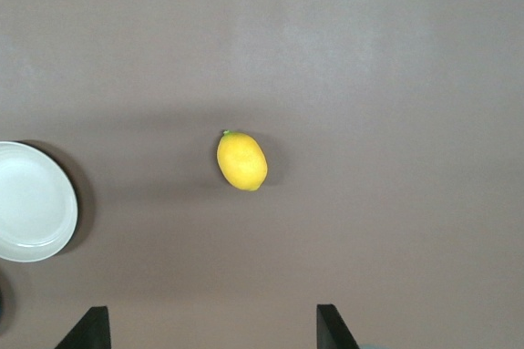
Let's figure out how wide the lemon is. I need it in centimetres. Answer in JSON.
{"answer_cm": 6.9}
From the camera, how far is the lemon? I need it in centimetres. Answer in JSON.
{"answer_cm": 46.8}
